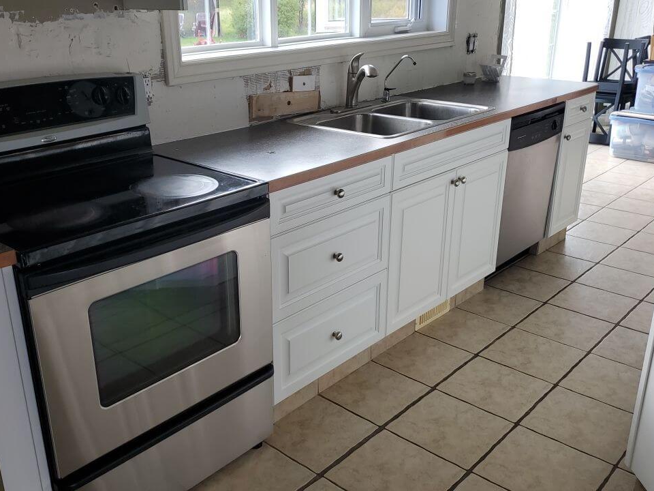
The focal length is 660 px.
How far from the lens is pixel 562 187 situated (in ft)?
11.7

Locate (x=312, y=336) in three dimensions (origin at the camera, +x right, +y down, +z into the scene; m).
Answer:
(-0.05, 0.30, 2.21)

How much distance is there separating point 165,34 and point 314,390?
1.33m

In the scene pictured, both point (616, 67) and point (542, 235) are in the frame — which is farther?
point (616, 67)

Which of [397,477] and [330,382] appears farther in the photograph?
[330,382]

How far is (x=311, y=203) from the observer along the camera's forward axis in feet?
6.64

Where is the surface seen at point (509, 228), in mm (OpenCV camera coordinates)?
(885, -85, 3246)

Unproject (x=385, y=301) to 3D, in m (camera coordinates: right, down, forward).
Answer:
(0.22, 0.21, 2.51)

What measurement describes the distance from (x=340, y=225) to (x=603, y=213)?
282cm

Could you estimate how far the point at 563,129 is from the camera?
3.39m

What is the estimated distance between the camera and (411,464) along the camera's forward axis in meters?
2.06

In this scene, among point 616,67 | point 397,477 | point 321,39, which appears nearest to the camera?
point 397,477

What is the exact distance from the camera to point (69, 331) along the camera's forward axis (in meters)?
1.42

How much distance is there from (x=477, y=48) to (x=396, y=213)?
1.85 meters

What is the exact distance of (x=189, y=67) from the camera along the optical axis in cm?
222

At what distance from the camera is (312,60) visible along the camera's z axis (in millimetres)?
2720

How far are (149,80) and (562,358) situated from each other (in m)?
1.89

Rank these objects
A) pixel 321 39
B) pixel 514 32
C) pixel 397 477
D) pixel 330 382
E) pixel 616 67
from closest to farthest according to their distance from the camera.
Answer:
1. pixel 397 477
2. pixel 330 382
3. pixel 321 39
4. pixel 514 32
5. pixel 616 67

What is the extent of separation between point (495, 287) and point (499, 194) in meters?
0.53

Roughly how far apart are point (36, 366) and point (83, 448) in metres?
0.25

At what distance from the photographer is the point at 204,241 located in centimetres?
166

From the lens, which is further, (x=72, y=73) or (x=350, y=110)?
(x=350, y=110)

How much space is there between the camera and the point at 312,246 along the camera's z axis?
2086mm
